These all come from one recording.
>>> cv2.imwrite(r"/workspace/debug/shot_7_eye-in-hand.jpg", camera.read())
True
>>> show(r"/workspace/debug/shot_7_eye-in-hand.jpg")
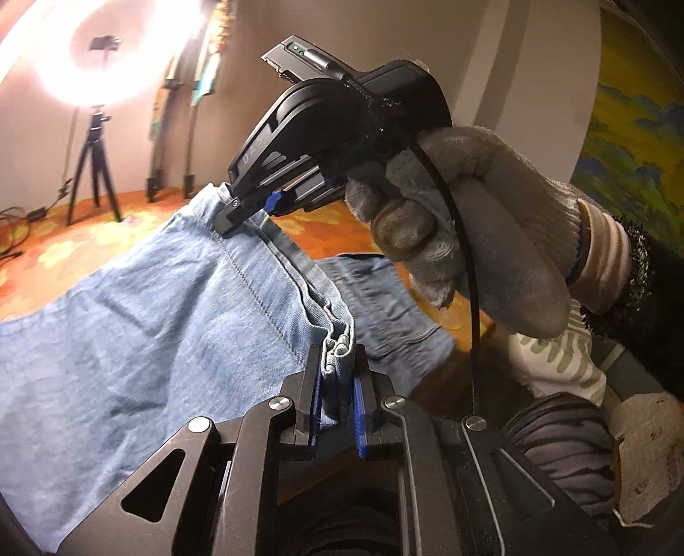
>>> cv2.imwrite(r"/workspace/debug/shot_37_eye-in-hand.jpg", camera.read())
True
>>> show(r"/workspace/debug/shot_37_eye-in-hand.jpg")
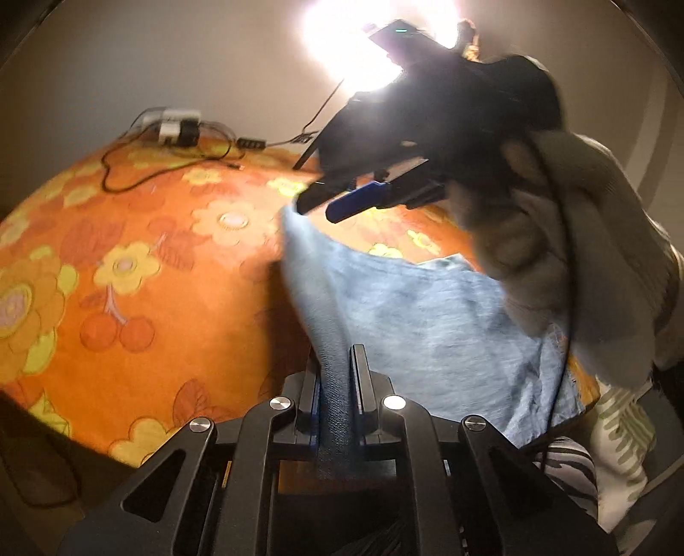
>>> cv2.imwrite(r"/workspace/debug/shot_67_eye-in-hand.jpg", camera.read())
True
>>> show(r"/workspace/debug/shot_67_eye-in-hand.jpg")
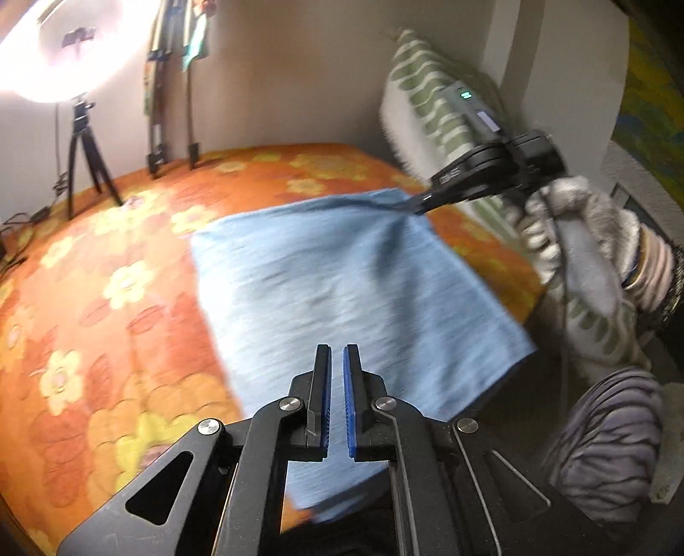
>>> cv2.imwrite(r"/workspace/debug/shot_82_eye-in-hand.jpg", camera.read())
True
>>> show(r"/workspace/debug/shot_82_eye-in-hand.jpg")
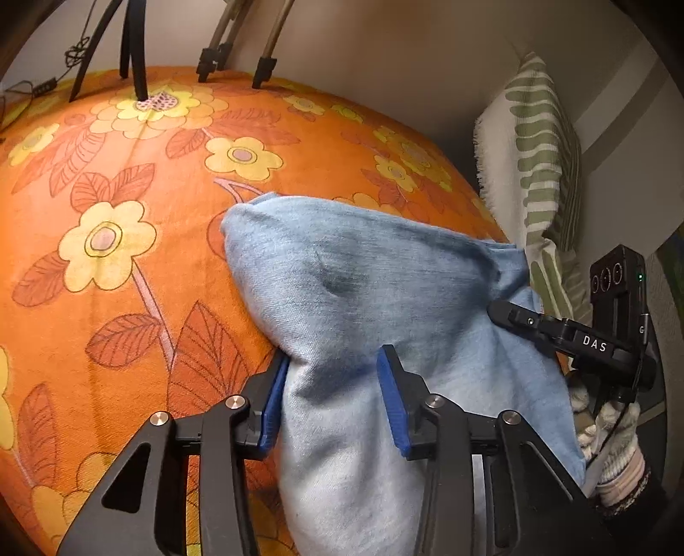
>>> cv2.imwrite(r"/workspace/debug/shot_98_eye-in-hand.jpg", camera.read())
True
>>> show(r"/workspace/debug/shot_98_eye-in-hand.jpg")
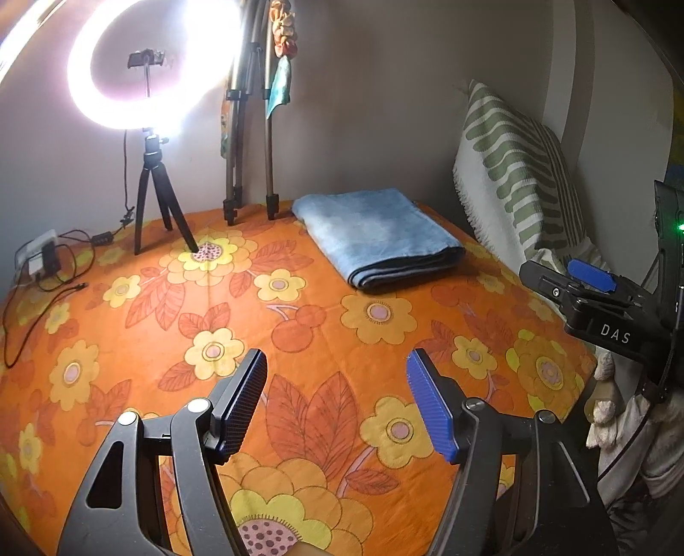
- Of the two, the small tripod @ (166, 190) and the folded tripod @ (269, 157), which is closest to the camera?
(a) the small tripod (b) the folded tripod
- a
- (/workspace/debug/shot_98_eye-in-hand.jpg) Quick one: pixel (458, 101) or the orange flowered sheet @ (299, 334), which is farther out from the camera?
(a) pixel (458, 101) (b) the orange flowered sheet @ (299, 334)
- a
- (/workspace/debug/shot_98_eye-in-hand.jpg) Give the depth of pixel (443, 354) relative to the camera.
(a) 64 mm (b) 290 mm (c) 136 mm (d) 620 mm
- b
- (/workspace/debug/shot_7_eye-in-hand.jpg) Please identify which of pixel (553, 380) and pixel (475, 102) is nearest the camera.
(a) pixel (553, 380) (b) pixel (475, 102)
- a
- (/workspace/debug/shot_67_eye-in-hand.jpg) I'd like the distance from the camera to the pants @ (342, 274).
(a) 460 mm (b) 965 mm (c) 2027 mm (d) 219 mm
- d
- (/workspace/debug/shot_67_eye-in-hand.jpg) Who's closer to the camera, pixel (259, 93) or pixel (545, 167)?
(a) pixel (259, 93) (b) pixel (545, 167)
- b
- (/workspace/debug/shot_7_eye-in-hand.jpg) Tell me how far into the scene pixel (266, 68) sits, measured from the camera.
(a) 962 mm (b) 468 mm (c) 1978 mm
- b
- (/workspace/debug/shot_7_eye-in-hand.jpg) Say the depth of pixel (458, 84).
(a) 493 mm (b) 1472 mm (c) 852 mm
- c
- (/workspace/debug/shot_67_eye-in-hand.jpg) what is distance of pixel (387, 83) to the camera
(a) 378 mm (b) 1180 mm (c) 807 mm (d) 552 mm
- d
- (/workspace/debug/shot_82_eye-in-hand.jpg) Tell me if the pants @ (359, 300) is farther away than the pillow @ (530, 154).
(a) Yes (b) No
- b
